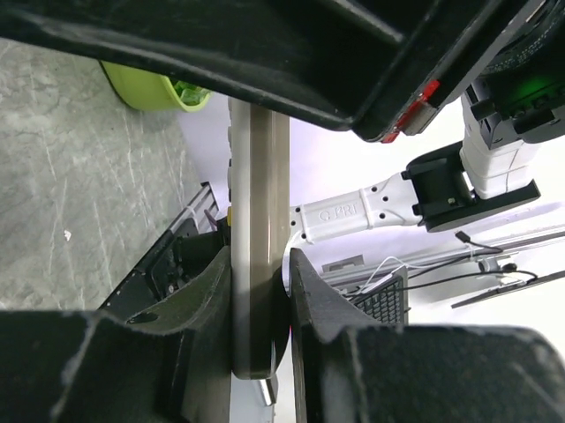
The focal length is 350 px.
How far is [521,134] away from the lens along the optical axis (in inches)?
7.42

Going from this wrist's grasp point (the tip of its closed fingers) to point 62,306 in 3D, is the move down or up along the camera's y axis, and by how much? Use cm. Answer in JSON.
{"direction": "down", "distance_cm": 5.7}

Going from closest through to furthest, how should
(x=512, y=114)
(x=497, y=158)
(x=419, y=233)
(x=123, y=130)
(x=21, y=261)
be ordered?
(x=512, y=114) → (x=21, y=261) → (x=497, y=158) → (x=123, y=130) → (x=419, y=233)

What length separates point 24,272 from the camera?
24.8cm

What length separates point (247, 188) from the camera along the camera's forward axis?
10.9 centimetres

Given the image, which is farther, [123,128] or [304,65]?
[123,128]

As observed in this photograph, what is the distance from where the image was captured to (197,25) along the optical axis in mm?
59

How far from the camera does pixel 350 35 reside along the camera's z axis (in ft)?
0.255

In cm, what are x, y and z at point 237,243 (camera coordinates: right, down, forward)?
(-1.4, 1.0, 11.3)

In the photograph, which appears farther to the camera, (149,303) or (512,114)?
(149,303)

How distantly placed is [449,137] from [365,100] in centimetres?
77.1

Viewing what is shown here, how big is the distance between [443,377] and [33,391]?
0.036 m

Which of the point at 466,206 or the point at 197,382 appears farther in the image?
the point at 466,206

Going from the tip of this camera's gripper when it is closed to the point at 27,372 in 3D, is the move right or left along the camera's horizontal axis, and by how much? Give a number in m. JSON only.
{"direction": "left", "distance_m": 0.017}

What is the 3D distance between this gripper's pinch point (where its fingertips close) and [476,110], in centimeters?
16.7

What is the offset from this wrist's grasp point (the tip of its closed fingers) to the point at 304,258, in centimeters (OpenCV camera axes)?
(1.4, -0.1, -2.1)

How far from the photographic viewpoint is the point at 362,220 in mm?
434

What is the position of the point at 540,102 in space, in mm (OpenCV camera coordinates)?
(127, -54, 167)

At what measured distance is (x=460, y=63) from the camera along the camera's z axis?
0.272 feet

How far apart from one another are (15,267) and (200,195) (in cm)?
46.7

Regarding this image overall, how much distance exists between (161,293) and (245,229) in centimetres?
36.0

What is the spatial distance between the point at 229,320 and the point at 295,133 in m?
0.648

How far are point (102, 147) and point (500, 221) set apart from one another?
33.62 inches

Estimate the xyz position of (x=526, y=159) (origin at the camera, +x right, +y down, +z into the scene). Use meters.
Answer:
(0.219, -0.049, 0.306)

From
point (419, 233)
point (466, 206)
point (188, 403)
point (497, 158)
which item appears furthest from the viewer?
point (419, 233)

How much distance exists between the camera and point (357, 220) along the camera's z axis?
17.12 inches

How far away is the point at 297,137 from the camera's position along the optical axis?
2.383ft
